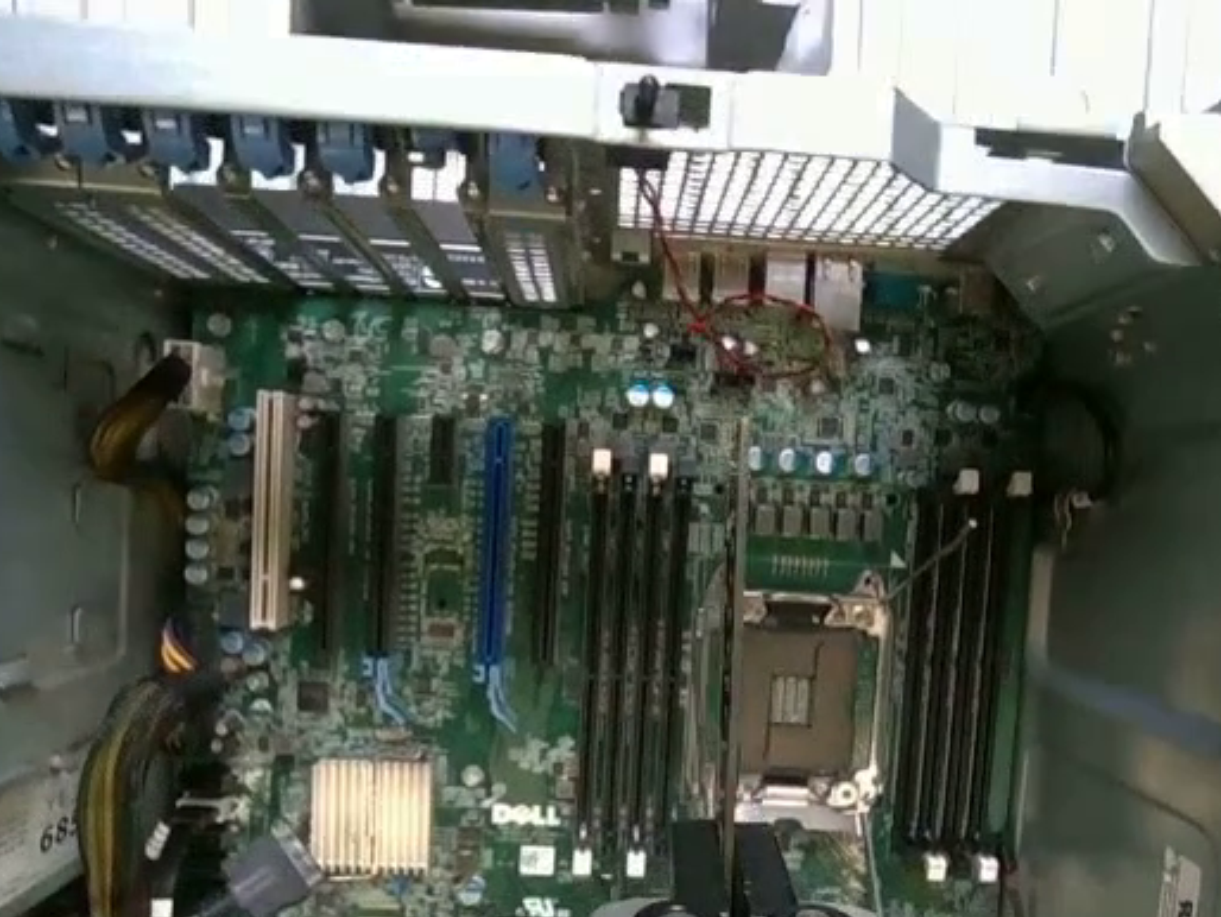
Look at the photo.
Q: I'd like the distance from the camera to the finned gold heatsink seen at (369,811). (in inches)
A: ~14.1 inches
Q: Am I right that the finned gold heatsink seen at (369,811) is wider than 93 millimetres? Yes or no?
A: no
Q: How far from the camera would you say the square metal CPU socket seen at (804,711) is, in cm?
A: ~36.6 centimetres
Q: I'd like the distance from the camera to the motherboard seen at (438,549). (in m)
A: ~0.354 metres
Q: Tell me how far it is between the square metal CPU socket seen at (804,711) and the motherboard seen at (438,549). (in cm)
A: ~15.4 centimetres
